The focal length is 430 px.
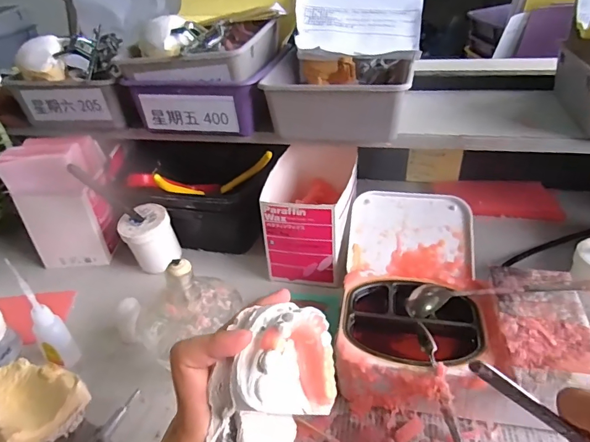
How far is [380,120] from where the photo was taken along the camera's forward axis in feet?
1.482

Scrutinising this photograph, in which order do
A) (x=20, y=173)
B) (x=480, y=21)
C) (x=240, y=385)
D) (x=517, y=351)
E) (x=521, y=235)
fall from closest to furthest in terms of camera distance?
1. (x=240, y=385)
2. (x=517, y=351)
3. (x=20, y=173)
4. (x=521, y=235)
5. (x=480, y=21)

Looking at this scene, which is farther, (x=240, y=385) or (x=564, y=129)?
(x=564, y=129)

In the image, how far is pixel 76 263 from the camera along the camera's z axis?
0.537 metres

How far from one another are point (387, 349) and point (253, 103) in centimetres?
28.8

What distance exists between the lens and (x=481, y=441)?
327 millimetres

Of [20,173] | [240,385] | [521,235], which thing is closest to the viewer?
[240,385]

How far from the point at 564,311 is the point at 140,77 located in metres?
0.473

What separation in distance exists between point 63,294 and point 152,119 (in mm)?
225

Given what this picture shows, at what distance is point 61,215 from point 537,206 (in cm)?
61.2

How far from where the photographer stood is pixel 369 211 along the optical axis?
0.480 meters

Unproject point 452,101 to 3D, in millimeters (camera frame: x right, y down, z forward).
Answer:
(203, -154, 558)

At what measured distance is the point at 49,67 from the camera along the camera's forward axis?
0.512 m

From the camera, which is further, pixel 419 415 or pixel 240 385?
pixel 419 415

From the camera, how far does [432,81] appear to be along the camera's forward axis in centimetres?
58.7

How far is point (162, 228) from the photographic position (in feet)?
1.620

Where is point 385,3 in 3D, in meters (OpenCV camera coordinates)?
(0.109, -0.263, 0.522)

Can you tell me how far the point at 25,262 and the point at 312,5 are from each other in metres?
0.483

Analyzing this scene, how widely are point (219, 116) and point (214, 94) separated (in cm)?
2.5

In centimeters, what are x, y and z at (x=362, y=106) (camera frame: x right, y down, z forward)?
(7.1, -12.1, 45.5)

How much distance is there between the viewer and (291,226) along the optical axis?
1.473 ft

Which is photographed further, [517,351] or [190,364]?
[517,351]

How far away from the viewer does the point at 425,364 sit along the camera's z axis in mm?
322
